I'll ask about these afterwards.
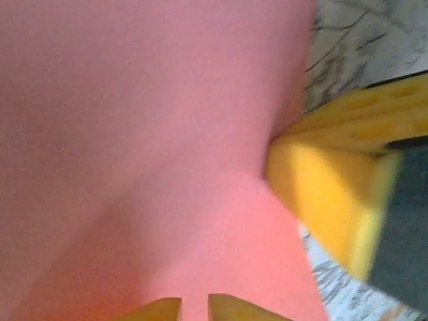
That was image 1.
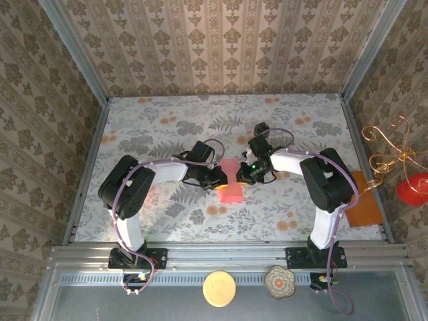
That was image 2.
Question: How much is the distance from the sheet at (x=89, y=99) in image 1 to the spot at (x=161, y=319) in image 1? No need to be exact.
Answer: 4 centimeters

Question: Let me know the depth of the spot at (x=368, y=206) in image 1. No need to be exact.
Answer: 9 centimeters

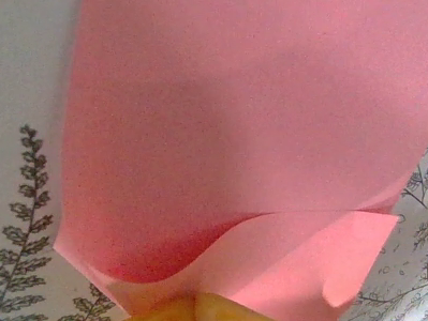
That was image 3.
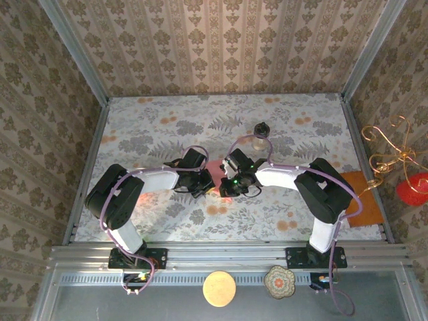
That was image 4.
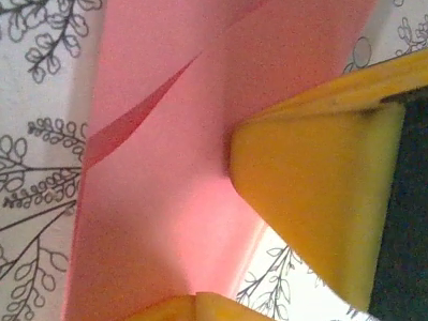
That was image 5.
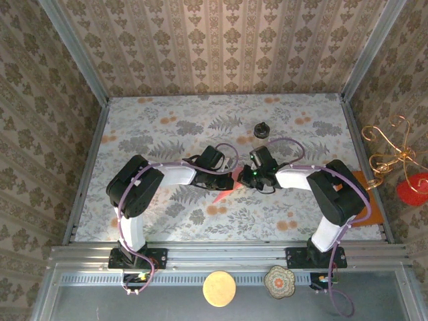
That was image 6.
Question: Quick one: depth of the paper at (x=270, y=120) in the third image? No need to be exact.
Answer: 8 centimeters

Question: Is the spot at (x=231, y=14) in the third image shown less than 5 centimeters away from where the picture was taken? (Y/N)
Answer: N

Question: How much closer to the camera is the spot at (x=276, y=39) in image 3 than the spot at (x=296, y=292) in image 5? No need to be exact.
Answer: 5 centimeters

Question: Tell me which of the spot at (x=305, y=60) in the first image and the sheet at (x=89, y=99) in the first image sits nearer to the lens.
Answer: the sheet at (x=89, y=99) in the first image

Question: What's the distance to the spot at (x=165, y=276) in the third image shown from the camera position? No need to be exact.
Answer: 8 centimeters

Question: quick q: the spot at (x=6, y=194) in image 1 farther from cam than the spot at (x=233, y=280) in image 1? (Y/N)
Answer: N

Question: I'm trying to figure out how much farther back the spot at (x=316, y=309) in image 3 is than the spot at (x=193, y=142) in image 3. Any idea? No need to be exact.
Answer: 5 centimeters

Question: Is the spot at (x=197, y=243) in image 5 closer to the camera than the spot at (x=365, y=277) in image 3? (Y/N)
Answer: Y

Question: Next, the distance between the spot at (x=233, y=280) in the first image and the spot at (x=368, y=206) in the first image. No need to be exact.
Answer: 6 centimeters

